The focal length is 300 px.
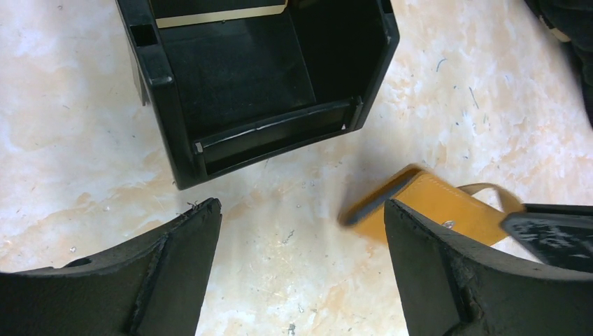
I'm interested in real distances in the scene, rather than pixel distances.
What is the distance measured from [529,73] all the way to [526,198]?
0.15 metres

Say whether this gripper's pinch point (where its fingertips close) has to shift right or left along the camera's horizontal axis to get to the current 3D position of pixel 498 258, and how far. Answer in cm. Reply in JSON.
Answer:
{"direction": "right", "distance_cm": 5.1}

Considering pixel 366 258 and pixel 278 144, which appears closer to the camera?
pixel 278 144

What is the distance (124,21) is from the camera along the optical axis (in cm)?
9.9

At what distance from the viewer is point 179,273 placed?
100mm

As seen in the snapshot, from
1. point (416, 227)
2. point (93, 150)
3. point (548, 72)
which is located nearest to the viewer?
point (416, 227)

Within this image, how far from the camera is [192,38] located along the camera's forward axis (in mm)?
183

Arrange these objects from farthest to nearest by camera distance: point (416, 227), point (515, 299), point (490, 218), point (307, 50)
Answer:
1. point (307, 50)
2. point (490, 218)
3. point (416, 227)
4. point (515, 299)

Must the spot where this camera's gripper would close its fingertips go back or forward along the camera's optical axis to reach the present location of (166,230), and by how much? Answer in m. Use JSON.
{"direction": "back", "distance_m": 0.047}

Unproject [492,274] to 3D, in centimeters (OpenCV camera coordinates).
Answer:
(4.2, 2.3, 6.5)

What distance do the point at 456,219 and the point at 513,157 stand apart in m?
0.21

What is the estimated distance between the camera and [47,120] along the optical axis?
15.0 centimetres

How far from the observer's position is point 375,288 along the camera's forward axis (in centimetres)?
23.8

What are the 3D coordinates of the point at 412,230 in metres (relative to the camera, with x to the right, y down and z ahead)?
(0.041, 0.023, 0.111)

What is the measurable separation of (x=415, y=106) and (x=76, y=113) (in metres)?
0.24

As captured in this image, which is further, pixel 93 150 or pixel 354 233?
pixel 354 233

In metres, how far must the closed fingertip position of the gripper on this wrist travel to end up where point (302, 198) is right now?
0.06

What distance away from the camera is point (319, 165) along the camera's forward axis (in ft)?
0.72

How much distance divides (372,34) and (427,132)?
0.14 m

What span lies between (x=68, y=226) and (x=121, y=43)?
10.1 cm

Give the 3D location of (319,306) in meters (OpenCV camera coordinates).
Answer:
(0.013, 0.099, 0.215)

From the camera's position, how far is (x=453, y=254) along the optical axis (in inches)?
3.25

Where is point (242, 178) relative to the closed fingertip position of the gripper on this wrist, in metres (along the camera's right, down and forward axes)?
(-0.038, -0.012, 0.045)

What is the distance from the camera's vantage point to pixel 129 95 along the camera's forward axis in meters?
0.17

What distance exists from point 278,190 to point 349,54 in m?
0.10

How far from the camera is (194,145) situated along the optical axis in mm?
135
